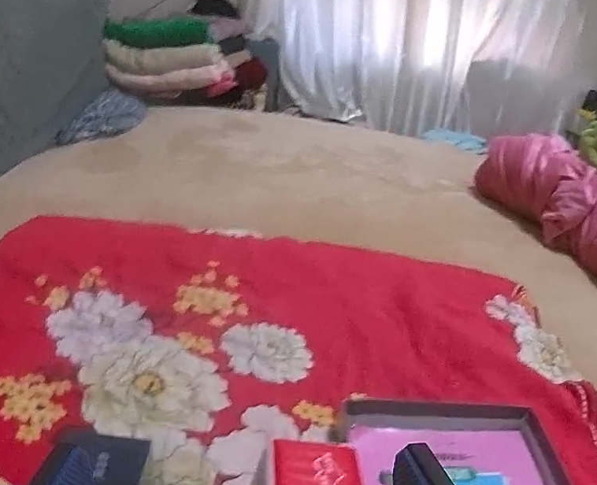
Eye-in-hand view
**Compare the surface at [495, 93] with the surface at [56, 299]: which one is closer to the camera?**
The surface at [56, 299].

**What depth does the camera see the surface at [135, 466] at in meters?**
About 0.317 m.

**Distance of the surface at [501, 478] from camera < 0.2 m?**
No.

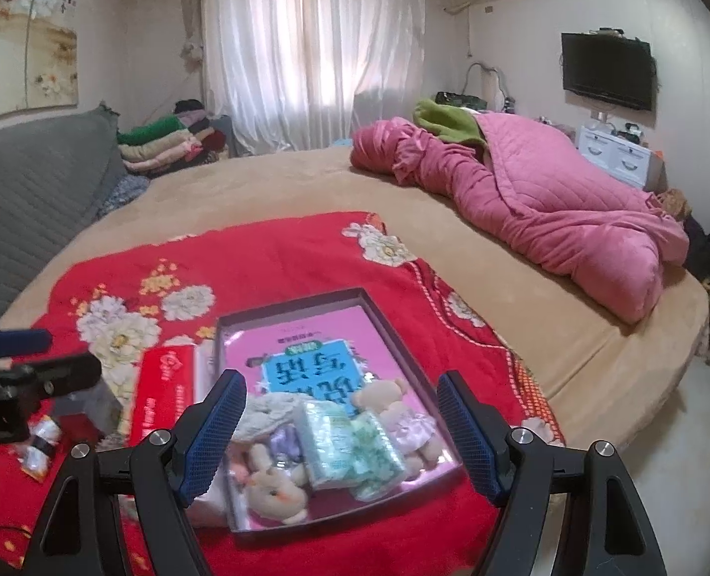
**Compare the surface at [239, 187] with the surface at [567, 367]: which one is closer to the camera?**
The surface at [567, 367].

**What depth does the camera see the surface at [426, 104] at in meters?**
About 1.032 m.

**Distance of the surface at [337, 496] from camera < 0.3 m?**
Yes.

